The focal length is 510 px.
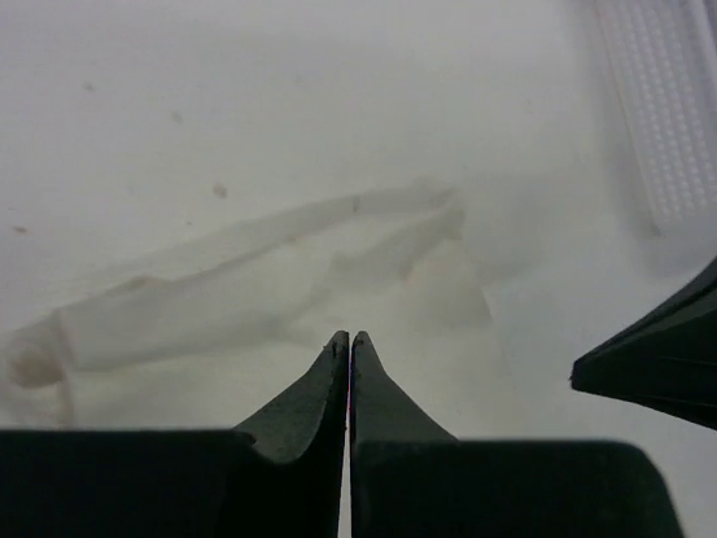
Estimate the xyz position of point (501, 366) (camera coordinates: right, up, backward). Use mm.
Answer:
(109, -75, -382)

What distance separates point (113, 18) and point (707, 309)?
1.076 feet

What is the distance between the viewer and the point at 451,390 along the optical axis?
35.3 centimetres

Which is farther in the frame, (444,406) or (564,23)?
(564,23)

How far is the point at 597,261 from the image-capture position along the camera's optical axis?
46.6 cm

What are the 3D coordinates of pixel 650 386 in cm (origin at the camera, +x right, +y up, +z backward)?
(13.5, -5.5, -22.7)

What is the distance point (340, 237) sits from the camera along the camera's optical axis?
1.076 ft

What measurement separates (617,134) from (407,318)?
1.124ft

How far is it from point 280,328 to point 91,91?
0.527 feet

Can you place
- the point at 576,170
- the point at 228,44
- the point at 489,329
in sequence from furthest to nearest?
the point at 576,170 → the point at 489,329 → the point at 228,44

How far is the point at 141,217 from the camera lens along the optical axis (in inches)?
10.60

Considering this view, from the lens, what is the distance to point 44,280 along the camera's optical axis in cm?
24.2

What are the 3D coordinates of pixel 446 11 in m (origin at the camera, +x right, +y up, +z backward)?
(0.073, 0.212, -0.416)

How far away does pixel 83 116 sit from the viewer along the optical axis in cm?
26.3

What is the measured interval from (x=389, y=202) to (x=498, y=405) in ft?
0.563

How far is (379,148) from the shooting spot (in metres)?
0.357

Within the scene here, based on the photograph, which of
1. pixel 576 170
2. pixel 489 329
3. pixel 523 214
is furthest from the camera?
pixel 576 170

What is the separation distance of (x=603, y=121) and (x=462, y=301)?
282 mm

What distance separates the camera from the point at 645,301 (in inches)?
19.55

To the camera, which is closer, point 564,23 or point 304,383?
point 304,383

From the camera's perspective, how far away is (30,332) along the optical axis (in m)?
0.236

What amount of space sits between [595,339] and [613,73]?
0.960 ft

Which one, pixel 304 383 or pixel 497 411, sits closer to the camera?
pixel 304 383
